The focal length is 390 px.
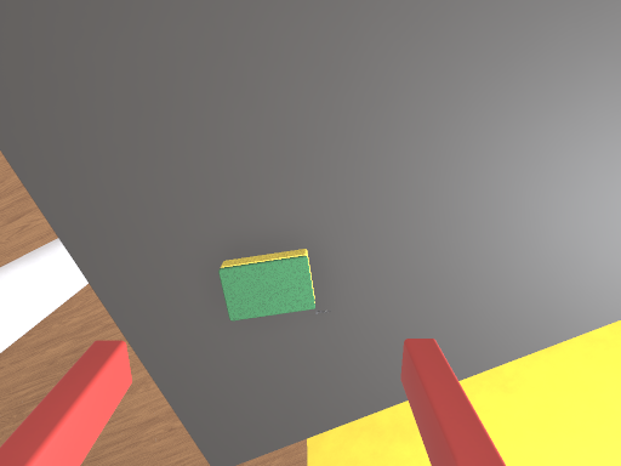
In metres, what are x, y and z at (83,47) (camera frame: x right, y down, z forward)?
(-0.218, -0.177, 0.374)

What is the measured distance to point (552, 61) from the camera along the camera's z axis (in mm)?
388

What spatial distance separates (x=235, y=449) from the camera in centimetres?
51.6

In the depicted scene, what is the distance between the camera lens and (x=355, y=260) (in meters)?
0.444

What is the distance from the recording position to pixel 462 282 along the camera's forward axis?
455mm

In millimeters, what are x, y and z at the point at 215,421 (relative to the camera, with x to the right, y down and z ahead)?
(-123, 243, 502)

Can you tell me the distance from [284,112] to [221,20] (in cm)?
10.2

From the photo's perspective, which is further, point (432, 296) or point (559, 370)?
point (559, 370)

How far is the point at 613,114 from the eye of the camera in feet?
1.328

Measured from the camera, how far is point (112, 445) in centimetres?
127.2

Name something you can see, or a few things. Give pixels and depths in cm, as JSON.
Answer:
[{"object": "sponge", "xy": [267, 284], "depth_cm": 41.8}]

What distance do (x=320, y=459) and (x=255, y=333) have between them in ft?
2.014

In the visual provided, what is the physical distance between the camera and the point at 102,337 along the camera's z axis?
3.802 feet

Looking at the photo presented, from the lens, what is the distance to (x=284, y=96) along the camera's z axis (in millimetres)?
391

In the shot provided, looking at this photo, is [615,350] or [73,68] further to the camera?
[615,350]

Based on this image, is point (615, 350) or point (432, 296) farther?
point (615, 350)

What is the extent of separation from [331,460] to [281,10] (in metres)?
0.908

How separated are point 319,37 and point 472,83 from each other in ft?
0.524
